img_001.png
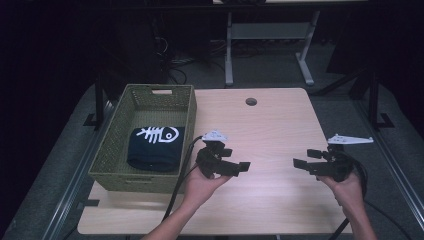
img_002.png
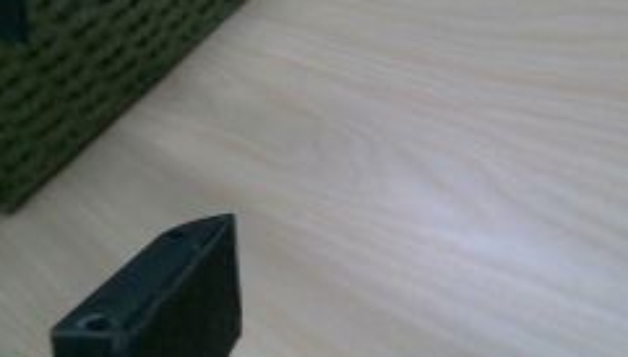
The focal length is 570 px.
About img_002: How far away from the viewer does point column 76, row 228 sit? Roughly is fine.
35 cm
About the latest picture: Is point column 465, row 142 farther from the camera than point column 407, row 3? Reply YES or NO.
NO
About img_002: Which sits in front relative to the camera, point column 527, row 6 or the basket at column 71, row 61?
point column 527, row 6
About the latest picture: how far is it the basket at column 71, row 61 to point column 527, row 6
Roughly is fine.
27 cm
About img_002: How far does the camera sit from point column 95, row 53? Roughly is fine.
38 cm
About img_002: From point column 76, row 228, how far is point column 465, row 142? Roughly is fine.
23 cm
